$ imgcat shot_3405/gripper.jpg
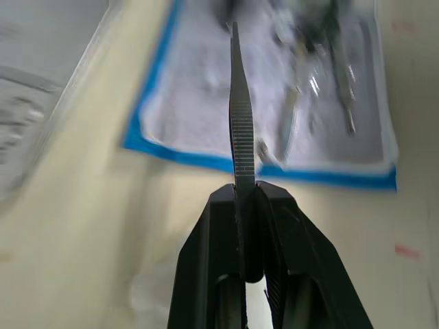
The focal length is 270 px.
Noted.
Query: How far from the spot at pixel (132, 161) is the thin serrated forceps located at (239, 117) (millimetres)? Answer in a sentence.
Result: The 3D distance between the thin serrated forceps located at (239, 117) and the spot at pixel (132, 161) comes to 109 mm.
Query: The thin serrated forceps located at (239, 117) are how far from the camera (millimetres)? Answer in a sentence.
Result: The distance between the lens and the thin serrated forceps located at (239, 117) is 100 mm.
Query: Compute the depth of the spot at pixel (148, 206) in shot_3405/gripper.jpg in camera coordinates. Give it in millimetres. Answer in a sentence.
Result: Along the camera's viewing axis, the spot at pixel (148, 206) in shot_3405/gripper.jpg is 173 mm out.
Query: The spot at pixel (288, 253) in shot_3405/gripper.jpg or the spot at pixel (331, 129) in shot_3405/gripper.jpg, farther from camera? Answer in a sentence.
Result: Depth comparison of the spot at pixel (288, 253) in shot_3405/gripper.jpg and the spot at pixel (331, 129) in shot_3405/gripper.jpg: the farther is the spot at pixel (331, 129) in shot_3405/gripper.jpg.
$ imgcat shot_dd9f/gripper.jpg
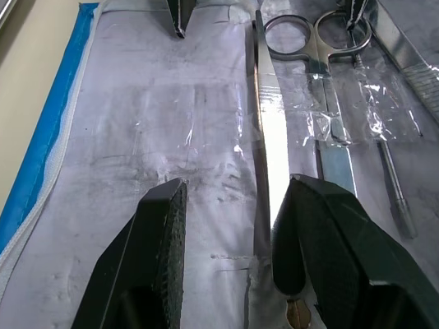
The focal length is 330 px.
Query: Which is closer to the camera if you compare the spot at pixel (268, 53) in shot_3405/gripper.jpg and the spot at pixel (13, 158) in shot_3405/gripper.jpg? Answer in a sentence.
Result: Checking the spot at pixel (268, 53) in shot_3405/gripper.jpg against the spot at pixel (13, 158) in shot_3405/gripper.jpg, the one with less depth is the spot at pixel (13, 158) in shot_3405/gripper.jpg.
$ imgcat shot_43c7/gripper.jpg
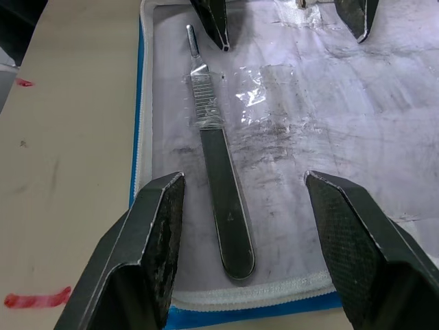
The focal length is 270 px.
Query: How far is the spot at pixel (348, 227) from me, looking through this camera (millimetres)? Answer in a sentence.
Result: The spot at pixel (348, 227) appears at a camera distance of 70 mm.
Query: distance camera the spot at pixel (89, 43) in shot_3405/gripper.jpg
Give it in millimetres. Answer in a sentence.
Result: The spot at pixel (89, 43) in shot_3405/gripper.jpg appears at a camera distance of 229 mm.
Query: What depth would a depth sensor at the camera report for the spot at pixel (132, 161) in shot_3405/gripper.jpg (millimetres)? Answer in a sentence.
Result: Looking through the camera, the spot at pixel (132, 161) in shot_3405/gripper.jpg is about 184 mm away.
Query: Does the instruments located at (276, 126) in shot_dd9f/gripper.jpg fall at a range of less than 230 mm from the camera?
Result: yes
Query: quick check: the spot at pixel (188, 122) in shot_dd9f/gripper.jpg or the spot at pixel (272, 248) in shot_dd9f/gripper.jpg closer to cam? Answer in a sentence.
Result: Of the spot at pixel (188, 122) in shot_dd9f/gripper.jpg and the spot at pixel (272, 248) in shot_dd9f/gripper.jpg, the lower depth value goes to the spot at pixel (272, 248) in shot_dd9f/gripper.jpg.
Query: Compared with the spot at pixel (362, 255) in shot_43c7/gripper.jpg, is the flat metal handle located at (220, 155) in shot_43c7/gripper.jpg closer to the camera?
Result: no
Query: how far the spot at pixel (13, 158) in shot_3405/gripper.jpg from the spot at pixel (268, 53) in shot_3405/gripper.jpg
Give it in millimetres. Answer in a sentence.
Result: The straight-line distance between the spot at pixel (13, 158) in shot_3405/gripper.jpg and the spot at pixel (268, 53) in shot_3405/gripper.jpg is 205 mm.
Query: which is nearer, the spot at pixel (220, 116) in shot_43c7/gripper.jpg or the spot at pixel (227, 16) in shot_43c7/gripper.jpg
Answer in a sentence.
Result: Of the spot at pixel (227, 16) in shot_43c7/gripper.jpg and the spot at pixel (220, 116) in shot_43c7/gripper.jpg, the one nearer the lens is the spot at pixel (220, 116) in shot_43c7/gripper.jpg.
